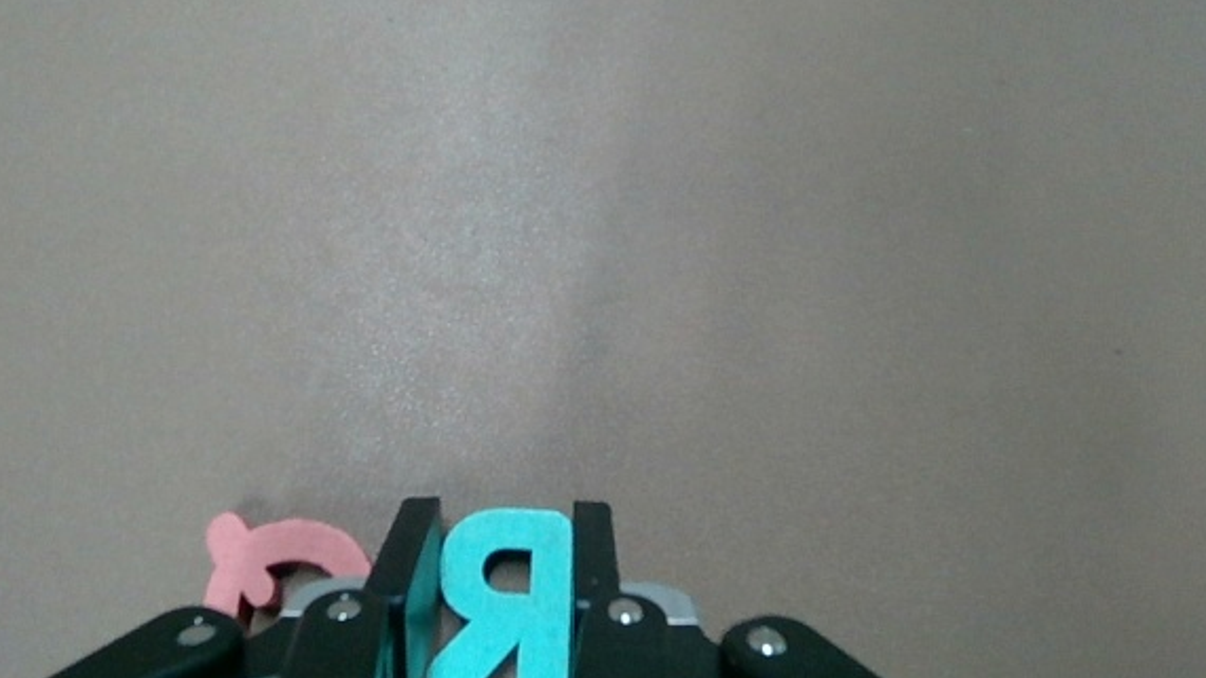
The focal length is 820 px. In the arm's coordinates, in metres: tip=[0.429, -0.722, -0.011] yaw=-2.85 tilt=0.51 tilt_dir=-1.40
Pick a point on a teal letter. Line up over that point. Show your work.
Teal letter: at (529, 622)
Going straight down, the gripper lands at: (504, 576)
Error right in the picture ≈ 0.005 m
Error up in the picture ≈ -0.009 m
Picture right, in the arm's axes = (cos(yaw), sin(yaw)) = (cos(-2.85), sin(-2.85)) = (-0.958, -0.287)
Picture up, in the arm's axes = (-sin(yaw), cos(yaw)) = (0.287, -0.958)
Move = error right × picture right + error up × picture up = 0.005 × (-0.958, -0.287) + (-0.009) × (0.287, -0.958) = (-0.007, 0.007) m
Goal = tip + move = (0.429, -0.722) + (-0.007, 0.007) = (0.422, -0.715) m
Length of the move = √((-0.007)² + 0.007²) = 0.010 m
Lined up before moving (within 0.02 m)? 0.010 < 0.02, so yes
